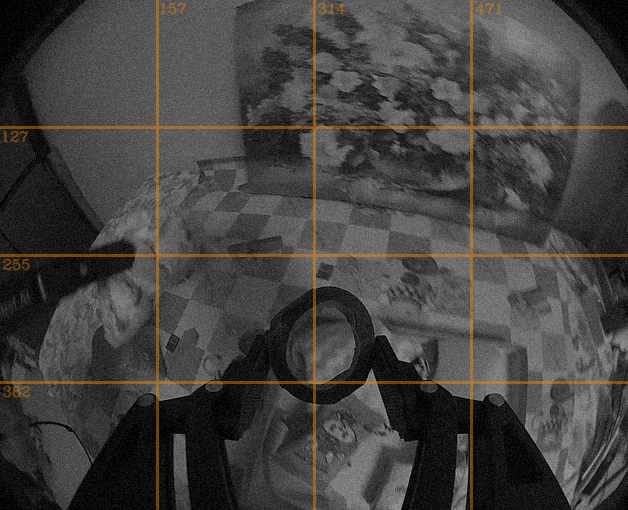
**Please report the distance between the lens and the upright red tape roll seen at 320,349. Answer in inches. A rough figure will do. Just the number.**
8

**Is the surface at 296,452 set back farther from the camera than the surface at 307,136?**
No

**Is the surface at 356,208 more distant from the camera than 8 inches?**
Yes

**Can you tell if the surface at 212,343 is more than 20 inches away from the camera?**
No

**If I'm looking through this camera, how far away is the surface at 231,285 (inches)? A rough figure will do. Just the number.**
13

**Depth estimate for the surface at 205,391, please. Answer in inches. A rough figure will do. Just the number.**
3

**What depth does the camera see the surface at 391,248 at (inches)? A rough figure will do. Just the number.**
14

